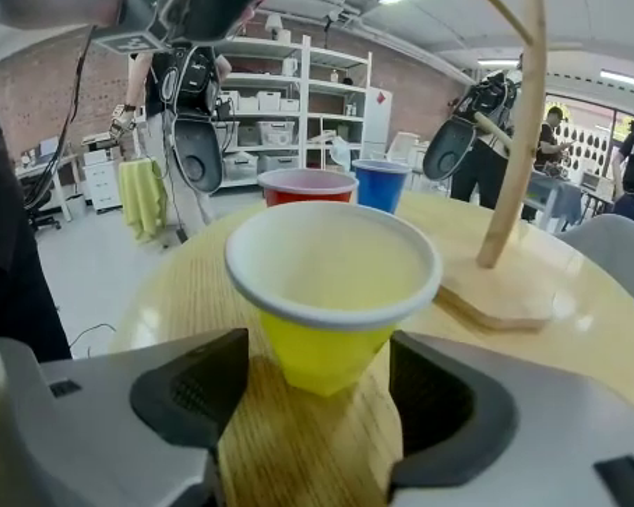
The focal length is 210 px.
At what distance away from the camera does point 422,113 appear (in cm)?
412.8

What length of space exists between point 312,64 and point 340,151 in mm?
1580

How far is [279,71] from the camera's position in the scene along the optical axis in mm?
2535

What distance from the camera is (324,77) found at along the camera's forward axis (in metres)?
2.829

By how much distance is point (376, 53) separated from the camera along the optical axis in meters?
2.965

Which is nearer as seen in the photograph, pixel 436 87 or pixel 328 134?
pixel 328 134

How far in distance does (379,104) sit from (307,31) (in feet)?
5.656

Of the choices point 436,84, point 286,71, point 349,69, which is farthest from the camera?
point 436,84

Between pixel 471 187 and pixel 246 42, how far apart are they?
112.03 inches

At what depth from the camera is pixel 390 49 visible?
3008mm

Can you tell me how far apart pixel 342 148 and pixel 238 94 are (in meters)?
1.646

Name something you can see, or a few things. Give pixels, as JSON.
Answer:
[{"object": "yellow cup", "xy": [330, 285]}]

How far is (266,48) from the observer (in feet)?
6.413

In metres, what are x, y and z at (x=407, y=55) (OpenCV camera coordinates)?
(1.960, -4.199, 3.198)

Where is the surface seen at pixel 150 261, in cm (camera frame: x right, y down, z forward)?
(-125.8, 9.1, 137.4)

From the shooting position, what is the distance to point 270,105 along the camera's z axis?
7.409ft

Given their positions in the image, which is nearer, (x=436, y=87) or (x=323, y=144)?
(x=323, y=144)

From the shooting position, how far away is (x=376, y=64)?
3094 mm
